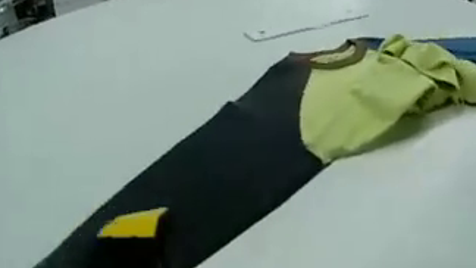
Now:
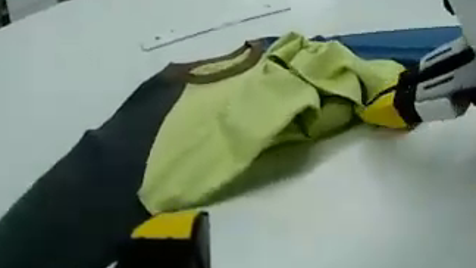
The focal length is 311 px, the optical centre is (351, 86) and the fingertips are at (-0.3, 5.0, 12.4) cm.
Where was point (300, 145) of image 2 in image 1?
[415, 115]
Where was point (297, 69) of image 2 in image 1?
[410, 61]
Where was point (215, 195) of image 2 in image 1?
[368, 145]
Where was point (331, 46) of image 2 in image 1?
[429, 46]
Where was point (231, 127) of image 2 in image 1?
[371, 99]
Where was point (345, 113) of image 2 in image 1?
[443, 95]
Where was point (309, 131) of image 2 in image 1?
[424, 106]
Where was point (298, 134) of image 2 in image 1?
[417, 107]
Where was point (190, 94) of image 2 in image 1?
[317, 77]
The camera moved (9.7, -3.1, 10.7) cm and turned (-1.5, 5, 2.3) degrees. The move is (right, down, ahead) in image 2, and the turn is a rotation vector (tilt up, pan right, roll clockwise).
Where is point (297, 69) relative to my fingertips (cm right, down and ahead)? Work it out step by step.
Match in image 1: (410, 61)
Lens distortion: small
Corrected for the turn = (410, 61) rotated by (1.5, -5, -2.3) degrees = (381, 51)
Parallax in x = 381 − 297 = 84 px
Pixels from centre = 381 − 351 = 30 px
Depth = (focal length × move right − pixels from centre × move ahead) ÷ parallax = (311 × 9.7 − 30 × 10.7) ÷ 84 = (3016.7 − 321) ÷ 84 = 2695.7 ÷ 84 = 32.1 cm
Right of the camera = (x − centre x) × depth ÷ focal length = (297 − 351) × 32.1 ÷ 311 = -5.6 cm
Down from the camera = (y − centre y) × depth ÷ focal length = (69 − 86) × 32.1 ÷ 311 = -1.8 cm
From the fingertips = (right, down, depth) − fingertips = (-5.6, -1.8, 32.1) − (-0.3, 5.0, 12.4) = (-5.3, -6.8, 19.7) cm
Would the fingertips close on that exact spot? no
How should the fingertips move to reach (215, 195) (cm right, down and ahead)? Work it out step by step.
Match in image 1: (368, 145)
Lens distortion: too large to triangulate
Estimated depth ≈ 21.3 cm
Right of the camera ≈ -10.5 cm
Down from the camera ≈ 8.4 cm
From the fingertips = (right, down, depth) − fingertips = (-10.5, 8.4, 21.3) − (-0.3, 5.0, 12.4) = (-10.2, 3.4, 8.9) cm
Would the fingertips close on that exact spot? no
